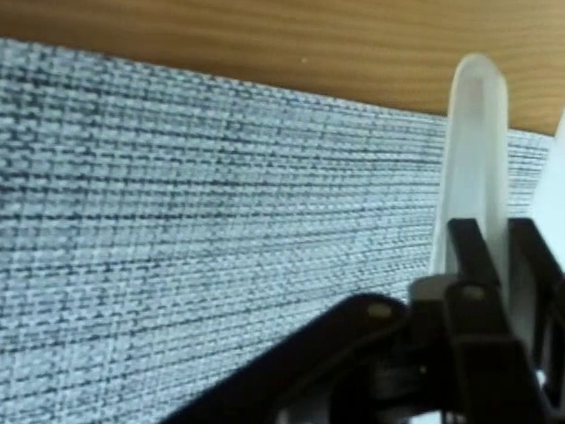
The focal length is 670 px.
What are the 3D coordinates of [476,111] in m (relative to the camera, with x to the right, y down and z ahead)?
(0.051, -0.027, 0.171)

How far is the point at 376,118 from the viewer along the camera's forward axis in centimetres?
20.0

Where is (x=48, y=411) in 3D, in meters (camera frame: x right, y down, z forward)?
(-0.051, 0.044, 0.159)

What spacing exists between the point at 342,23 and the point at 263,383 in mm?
108

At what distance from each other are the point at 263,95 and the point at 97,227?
0.050 metres

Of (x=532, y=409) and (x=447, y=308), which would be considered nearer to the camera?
(x=532, y=409)

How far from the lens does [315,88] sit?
18.0 cm

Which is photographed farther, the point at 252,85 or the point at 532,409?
the point at 252,85

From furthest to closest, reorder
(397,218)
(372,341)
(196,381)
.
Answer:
1. (397,218)
2. (196,381)
3. (372,341)

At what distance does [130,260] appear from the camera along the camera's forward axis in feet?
0.521

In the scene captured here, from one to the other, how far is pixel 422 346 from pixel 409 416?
0.049 feet

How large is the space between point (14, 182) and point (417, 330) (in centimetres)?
8.1

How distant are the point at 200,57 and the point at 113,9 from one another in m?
0.023

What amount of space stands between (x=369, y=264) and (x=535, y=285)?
3.78 inches

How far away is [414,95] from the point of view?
0.693 ft

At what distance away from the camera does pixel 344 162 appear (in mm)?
198

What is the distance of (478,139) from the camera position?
6.75 inches

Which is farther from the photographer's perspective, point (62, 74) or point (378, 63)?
point (378, 63)

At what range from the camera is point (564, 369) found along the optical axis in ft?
0.395

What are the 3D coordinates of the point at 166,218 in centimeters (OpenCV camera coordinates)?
(-2.6, 0.1, 16.1)

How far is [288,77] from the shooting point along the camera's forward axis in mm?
172

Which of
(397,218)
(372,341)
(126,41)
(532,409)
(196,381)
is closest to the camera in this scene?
(532,409)

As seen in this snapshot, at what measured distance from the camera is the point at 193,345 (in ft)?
0.599
